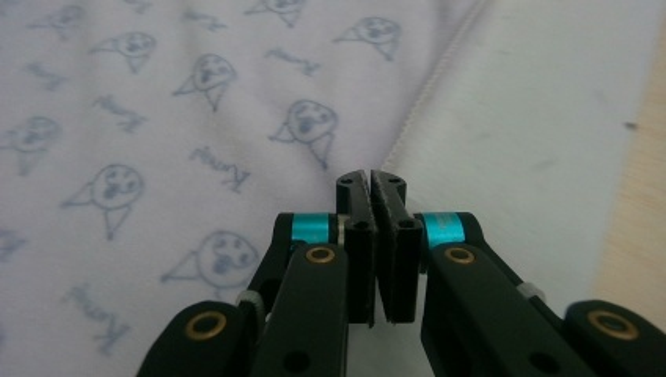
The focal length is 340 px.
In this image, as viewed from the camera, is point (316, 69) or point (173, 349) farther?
point (316, 69)

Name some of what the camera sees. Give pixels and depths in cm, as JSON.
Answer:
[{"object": "cloth", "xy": [157, 118], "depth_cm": 14.1}]

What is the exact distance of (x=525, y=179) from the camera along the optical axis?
117mm

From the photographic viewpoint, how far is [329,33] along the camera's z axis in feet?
0.520

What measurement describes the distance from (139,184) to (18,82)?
0.094 metres

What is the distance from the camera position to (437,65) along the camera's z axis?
14.5cm

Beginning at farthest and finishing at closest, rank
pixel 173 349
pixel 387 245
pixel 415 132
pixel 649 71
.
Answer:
pixel 649 71, pixel 415 132, pixel 387 245, pixel 173 349

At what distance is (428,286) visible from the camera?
0.073 m

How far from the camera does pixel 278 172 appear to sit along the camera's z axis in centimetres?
12.5

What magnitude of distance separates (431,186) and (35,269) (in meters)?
0.136

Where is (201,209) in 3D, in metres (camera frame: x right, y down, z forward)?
(-0.046, 0.008, 0.120)

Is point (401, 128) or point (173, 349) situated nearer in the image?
point (173, 349)

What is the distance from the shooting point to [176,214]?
0.392 feet

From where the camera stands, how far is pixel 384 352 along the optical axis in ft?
0.282

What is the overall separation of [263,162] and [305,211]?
31mm

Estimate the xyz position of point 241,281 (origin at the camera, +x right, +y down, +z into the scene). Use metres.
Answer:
(-0.029, 0.029, 0.107)

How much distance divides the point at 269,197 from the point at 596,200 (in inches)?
4.32

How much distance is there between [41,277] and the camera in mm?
112
